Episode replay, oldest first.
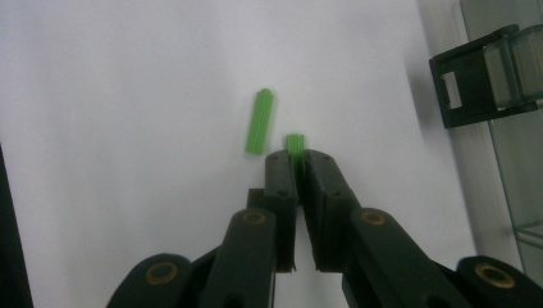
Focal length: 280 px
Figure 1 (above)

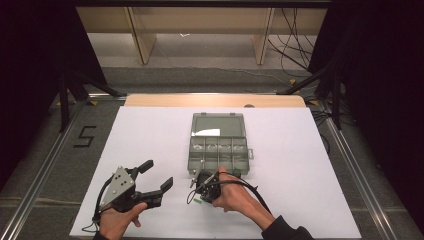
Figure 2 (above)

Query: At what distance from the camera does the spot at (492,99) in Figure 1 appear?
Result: about 8.8 centimetres
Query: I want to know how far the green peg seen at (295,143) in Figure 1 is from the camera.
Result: about 10.9 centimetres
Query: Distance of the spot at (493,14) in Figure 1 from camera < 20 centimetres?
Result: yep
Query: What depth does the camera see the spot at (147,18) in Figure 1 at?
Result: about 11.0 centimetres
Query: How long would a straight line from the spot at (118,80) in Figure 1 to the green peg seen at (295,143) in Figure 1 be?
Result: about 7.4 centimetres
